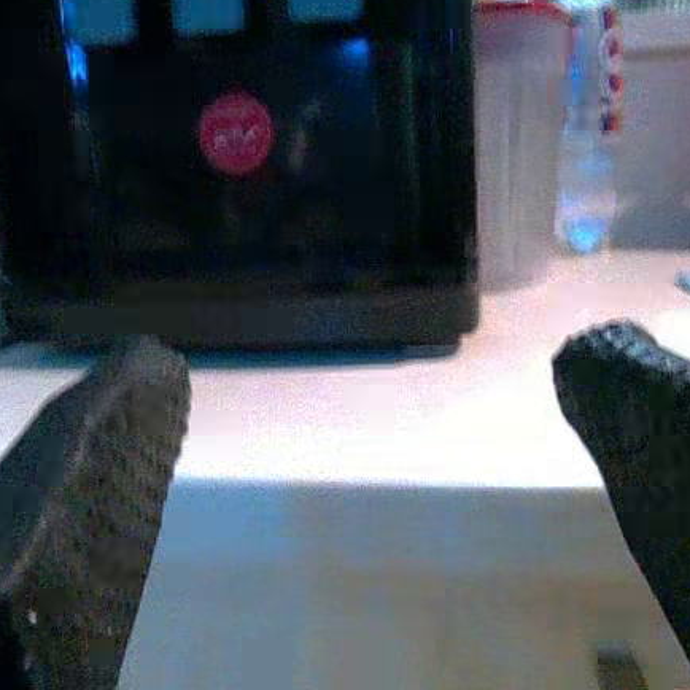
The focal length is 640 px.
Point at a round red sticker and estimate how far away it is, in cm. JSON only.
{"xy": [236, 124], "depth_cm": 38.3}
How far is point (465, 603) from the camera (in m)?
0.226
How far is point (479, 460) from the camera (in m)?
0.225
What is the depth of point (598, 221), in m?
0.629
